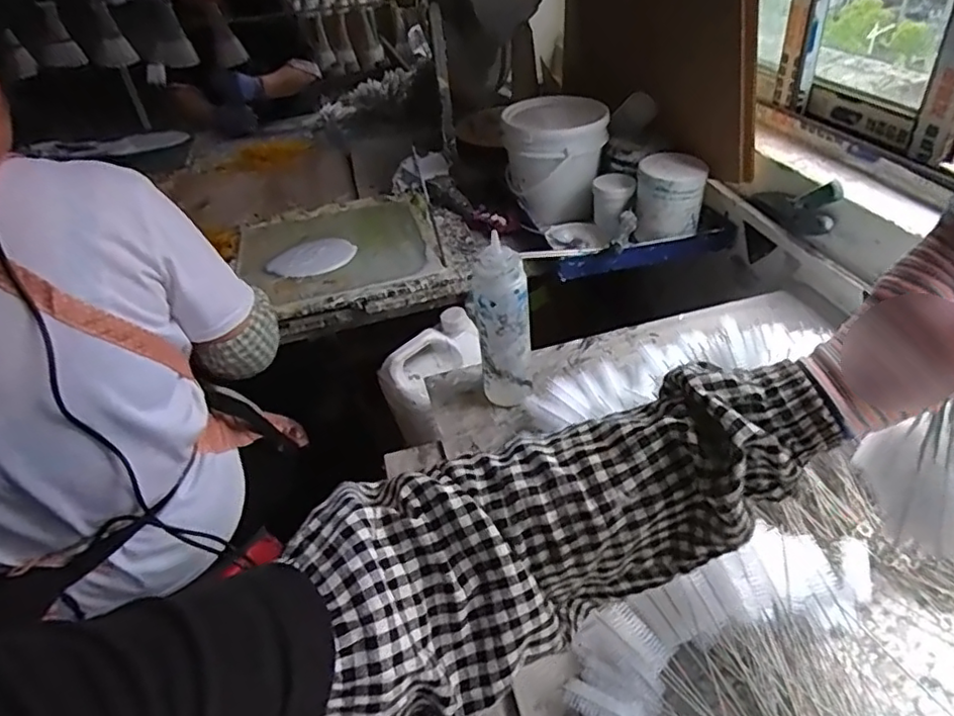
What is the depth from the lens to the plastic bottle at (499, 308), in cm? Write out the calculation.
Edge pixels: (493, 230), (505, 407)
Physical size parallel to the image plane ≈ 21.4 cm
Size in pixels = √((505 − 493)² + (407 − 230)²) = 177 px
Focal length ≈ 610 px
Depth = focal length × physical size ÷ size in pixels = 610 × 21.4 ÷ 177 = 73.8 cm
